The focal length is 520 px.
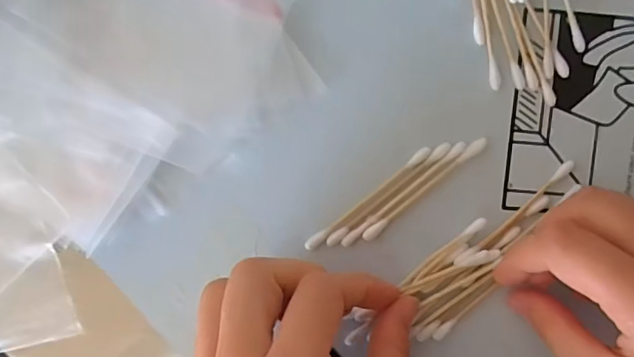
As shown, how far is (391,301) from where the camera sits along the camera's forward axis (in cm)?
22.1

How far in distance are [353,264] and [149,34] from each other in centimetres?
13.5

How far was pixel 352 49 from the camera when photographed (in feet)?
0.79

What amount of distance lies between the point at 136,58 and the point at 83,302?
0.11m

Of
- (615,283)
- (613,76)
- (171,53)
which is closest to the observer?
(615,283)

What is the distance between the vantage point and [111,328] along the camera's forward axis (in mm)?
261

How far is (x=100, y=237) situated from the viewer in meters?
0.25

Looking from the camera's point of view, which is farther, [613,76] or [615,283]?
[613,76]

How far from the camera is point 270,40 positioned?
0.25 metres

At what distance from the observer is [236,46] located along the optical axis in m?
0.25

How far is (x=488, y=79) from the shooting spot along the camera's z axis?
0.761 ft

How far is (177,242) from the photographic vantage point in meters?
0.26

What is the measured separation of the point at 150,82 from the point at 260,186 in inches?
2.58

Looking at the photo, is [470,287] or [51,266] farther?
[51,266]

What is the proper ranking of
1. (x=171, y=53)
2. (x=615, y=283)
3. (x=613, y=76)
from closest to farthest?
(x=615, y=283) → (x=613, y=76) → (x=171, y=53)

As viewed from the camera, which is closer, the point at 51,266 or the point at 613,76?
the point at 613,76

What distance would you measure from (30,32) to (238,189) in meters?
0.11

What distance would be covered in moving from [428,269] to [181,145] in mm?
121

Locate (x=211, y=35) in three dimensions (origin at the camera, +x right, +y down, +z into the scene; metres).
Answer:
(-0.044, -0.062, 0.253)

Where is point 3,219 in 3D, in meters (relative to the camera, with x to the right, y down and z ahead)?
(-0.134, 0.020, 0.264)

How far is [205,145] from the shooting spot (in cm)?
24.7

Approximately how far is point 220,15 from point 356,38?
6.1 centimetres

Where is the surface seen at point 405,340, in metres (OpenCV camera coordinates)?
(0.037, 0.068, 0.211)
